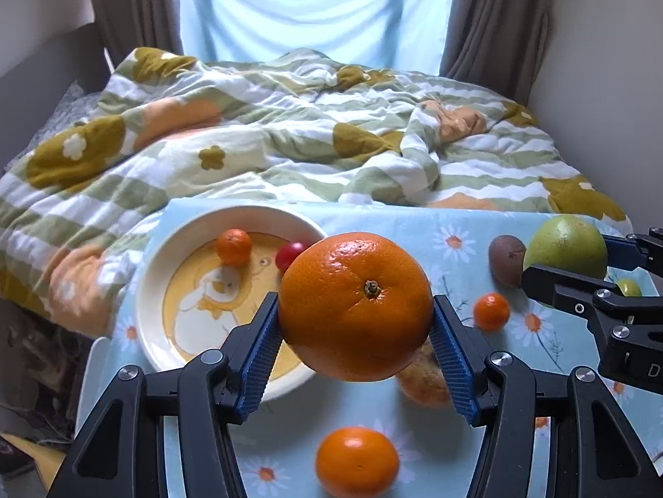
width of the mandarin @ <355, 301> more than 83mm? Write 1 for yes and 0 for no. 0
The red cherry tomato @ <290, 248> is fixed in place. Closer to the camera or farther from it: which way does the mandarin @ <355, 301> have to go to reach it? Farther.
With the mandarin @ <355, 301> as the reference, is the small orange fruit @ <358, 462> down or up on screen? Down.
